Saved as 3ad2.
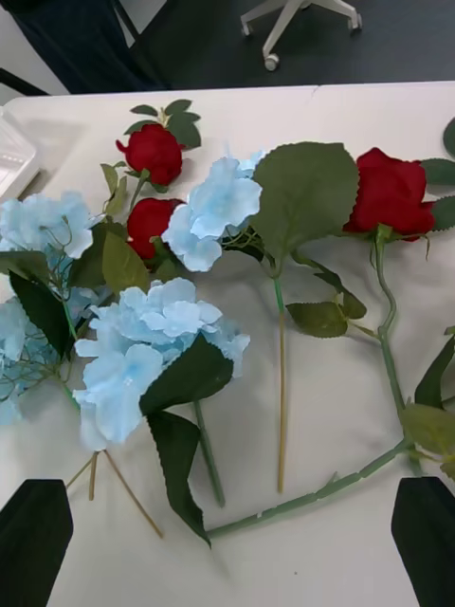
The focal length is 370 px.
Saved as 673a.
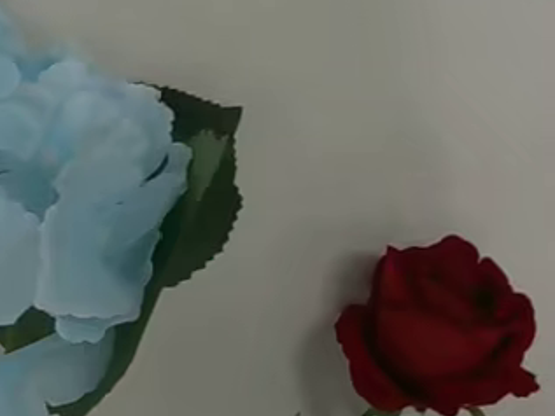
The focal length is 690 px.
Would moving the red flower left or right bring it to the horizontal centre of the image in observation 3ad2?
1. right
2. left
1
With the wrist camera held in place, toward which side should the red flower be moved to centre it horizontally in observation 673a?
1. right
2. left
2
